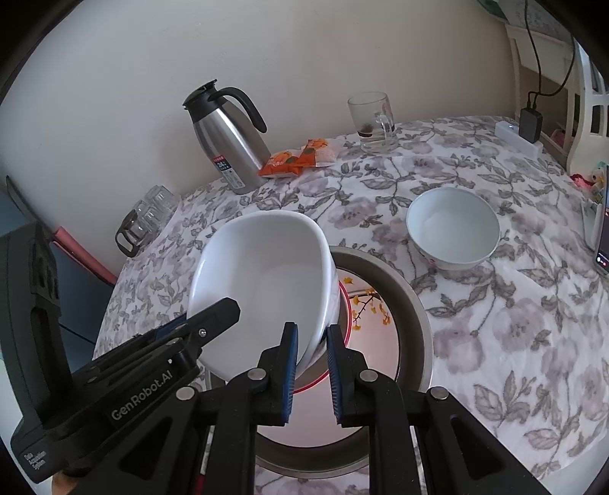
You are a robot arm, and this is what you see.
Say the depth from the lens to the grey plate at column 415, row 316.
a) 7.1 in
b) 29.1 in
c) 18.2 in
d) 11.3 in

a)

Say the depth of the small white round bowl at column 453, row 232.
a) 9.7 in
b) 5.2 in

a)

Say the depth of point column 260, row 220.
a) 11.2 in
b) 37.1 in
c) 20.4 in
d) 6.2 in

d)

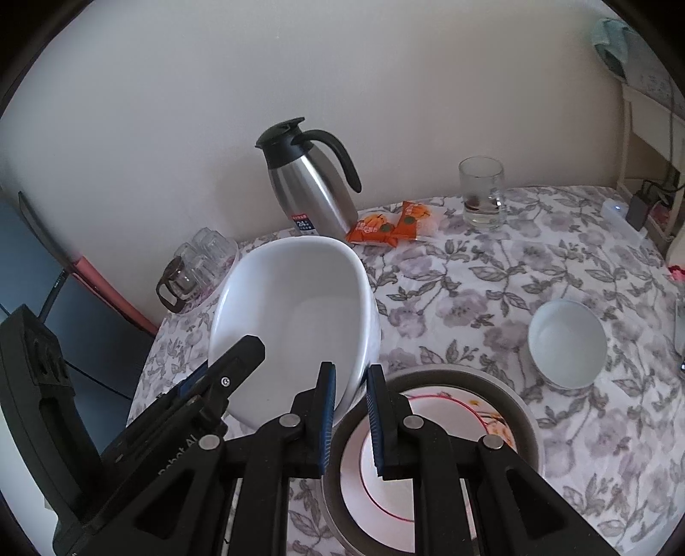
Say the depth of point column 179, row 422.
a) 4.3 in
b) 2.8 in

b)

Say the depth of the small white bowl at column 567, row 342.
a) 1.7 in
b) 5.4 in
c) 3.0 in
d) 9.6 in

d)

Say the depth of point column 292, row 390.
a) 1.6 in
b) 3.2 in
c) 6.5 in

c)

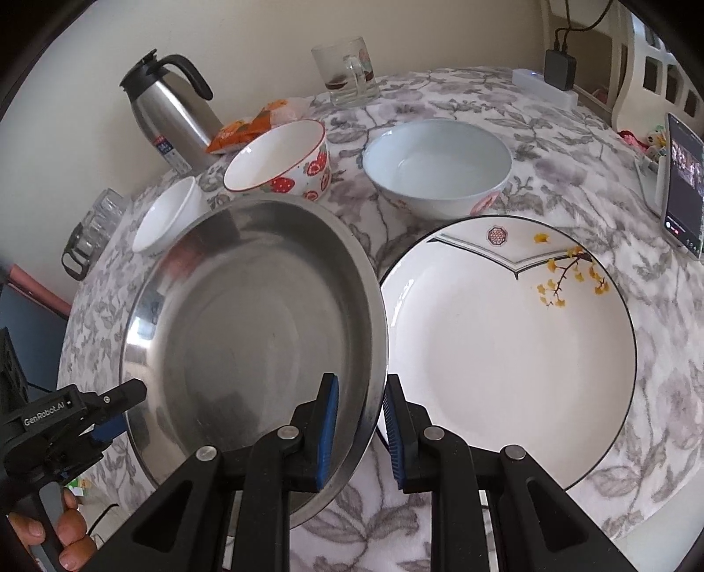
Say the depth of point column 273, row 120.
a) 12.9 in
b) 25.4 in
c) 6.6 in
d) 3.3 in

a)

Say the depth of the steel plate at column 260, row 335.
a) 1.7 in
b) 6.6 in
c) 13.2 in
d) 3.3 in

b)

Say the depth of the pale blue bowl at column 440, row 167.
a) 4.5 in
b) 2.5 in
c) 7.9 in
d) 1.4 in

c)

